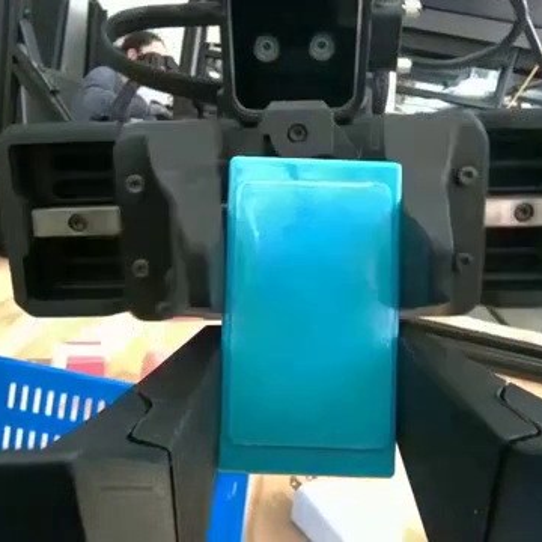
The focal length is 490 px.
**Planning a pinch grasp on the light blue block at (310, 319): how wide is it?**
Approx. 3 centimetres.

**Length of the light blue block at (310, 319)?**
Approx. 6 centimetres.

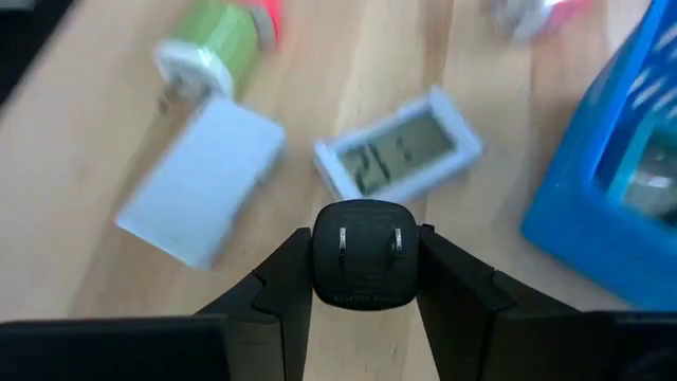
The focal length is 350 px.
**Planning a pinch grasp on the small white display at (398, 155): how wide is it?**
Approx. 3 centimetres.

